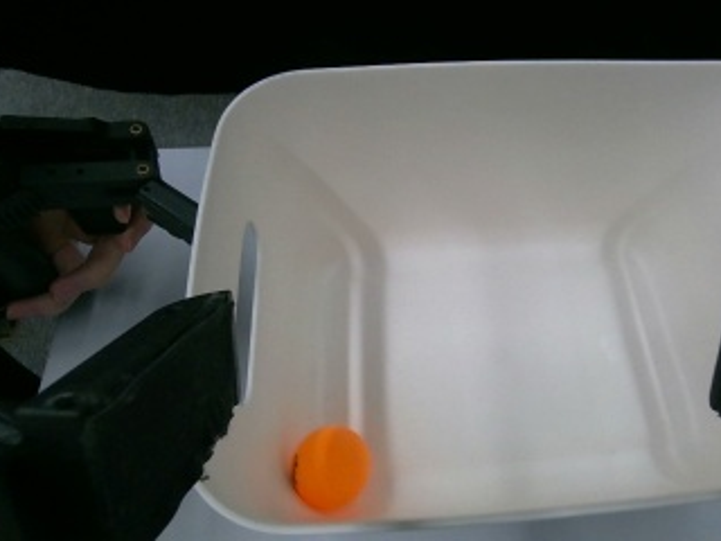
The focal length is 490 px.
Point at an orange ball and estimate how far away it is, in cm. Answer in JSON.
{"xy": [332, 458], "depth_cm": 24.7}
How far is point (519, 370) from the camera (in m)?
0.304
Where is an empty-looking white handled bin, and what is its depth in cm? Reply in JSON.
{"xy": [476, 242], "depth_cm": 33.5}
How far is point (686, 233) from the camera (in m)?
0.299
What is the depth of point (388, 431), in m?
0.284
